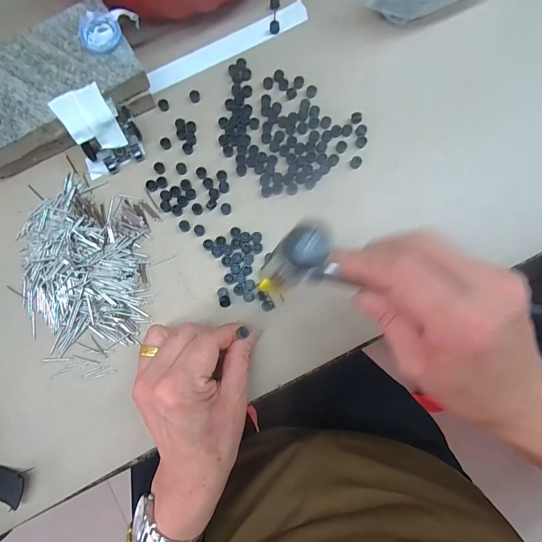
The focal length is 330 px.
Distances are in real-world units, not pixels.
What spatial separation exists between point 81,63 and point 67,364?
23.6cm

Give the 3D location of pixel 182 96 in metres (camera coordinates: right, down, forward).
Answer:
(-0.079, -0.151, 0.308)

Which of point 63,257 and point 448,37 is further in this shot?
point 448,37

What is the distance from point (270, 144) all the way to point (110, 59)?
14.0 centimetres

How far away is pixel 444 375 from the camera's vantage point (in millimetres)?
175

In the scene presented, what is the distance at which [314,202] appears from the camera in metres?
0.298

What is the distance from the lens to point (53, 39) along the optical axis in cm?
27.1

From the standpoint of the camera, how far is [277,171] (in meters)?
0.296

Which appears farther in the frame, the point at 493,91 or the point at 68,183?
the point at 493,91

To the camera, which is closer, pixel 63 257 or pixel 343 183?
pixel 63 257

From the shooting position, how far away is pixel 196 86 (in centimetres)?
31.0

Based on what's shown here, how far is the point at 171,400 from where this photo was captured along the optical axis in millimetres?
191

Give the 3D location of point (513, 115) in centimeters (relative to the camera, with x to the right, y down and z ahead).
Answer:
(21.8, -13.7, 33.3)

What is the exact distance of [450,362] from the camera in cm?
17.0

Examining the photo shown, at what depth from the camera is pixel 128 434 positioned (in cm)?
24.7

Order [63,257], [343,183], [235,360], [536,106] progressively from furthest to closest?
[536,106] > [343,183] > [63,257] > [235,360]

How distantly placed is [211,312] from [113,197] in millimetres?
131

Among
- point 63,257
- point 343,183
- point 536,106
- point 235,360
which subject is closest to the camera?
point 235,360

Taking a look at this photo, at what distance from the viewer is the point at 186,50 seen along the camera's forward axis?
1.036 ft

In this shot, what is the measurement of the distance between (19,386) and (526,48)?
0.532 meters

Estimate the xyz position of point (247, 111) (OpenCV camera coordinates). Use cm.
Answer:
(-2.2, -13.6, 30.7)

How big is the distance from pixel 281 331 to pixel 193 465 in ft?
0.390

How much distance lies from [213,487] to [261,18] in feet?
1.282
